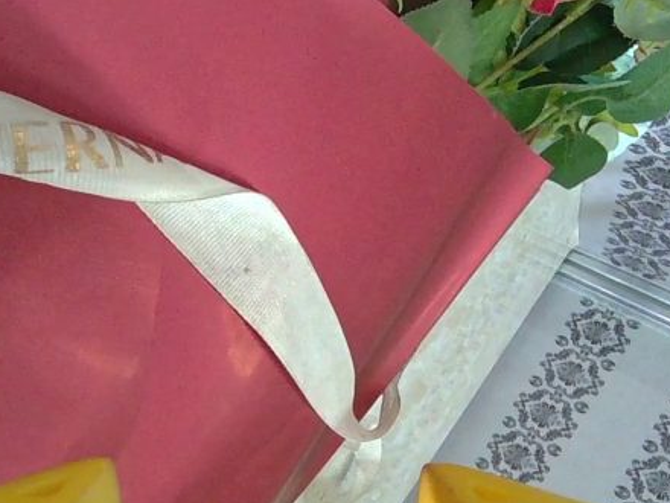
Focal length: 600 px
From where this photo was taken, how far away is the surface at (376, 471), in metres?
Close to 0.537m.
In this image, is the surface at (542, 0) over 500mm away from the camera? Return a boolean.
false
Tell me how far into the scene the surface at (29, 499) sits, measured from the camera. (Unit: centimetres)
I'd estimate 7.2cm.
